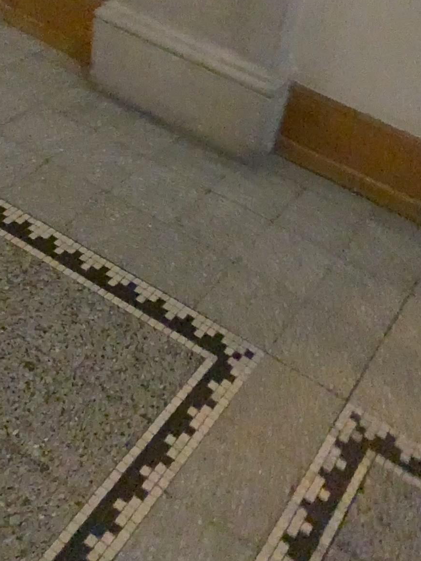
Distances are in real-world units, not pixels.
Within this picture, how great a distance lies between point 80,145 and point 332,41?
765mm

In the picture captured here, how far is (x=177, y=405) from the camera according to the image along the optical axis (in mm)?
1595

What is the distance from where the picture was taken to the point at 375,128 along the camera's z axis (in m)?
2.07

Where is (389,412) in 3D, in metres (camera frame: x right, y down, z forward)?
(0.39, 0.28, 1.67)

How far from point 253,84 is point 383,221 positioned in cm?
53

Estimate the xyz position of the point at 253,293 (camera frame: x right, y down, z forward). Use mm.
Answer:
(103, 31, 1851)

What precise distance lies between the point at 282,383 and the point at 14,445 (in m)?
0.57

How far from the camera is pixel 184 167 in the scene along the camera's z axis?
2159 millimetres

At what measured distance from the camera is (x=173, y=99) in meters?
2.20

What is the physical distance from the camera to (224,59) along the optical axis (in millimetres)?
2046

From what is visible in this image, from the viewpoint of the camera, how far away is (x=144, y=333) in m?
1.71

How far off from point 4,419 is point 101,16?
4.16 ft

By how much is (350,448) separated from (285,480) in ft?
0.54

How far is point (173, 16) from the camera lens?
207 cm

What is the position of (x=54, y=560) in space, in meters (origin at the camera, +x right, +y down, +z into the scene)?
(-0.26, 0.47, 1.34)

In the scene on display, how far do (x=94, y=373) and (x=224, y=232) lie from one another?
56 centimetres

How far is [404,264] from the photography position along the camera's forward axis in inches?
79.4

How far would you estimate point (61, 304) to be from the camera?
5.69ft
